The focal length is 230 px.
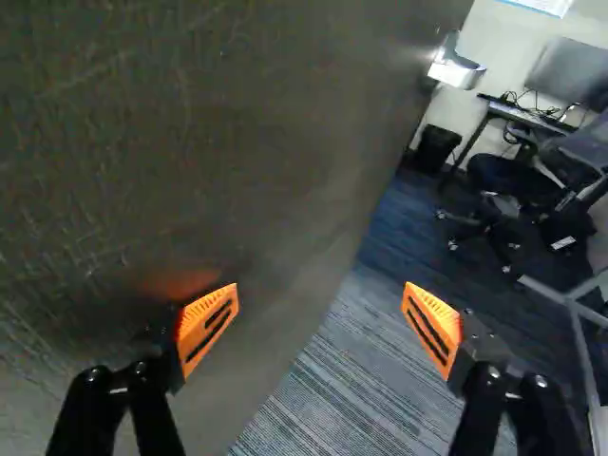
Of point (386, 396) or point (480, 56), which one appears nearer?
point (386, 396)

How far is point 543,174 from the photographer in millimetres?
1459

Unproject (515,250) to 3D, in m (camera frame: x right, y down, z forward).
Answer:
(1.589, 0.105, 1.758)

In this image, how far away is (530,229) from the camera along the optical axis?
2.029 meters

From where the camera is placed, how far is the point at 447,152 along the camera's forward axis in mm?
2341

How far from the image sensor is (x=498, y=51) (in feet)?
6.094

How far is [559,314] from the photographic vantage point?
134.5 cm

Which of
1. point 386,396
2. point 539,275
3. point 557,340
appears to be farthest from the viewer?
point 539,275

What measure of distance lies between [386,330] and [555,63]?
7.734ft

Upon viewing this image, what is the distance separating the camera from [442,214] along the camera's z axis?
6.243ft

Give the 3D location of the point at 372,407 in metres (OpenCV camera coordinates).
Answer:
(0.232, 0.653, 0.866)

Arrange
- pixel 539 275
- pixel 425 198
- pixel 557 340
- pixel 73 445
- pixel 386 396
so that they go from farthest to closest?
pixel 425 198 > pixel 539 275 > pixel 557 340 > pixel 386 396 > pixel 73 445

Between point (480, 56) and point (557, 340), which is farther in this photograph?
point (480, 56)

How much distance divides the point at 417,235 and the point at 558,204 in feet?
2.458

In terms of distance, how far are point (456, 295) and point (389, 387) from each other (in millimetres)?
716

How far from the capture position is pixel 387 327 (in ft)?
3.648

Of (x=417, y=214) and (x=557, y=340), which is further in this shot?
(x=417, y=214)

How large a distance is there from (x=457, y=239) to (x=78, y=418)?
6.435 feet

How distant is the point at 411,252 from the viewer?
1.532m

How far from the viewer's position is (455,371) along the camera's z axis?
0.116 m

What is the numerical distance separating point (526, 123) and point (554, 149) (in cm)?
49.5

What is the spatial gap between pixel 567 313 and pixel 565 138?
107.6cm

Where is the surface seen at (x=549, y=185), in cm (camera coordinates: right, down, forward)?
(144.0, -31.1, 134.8)
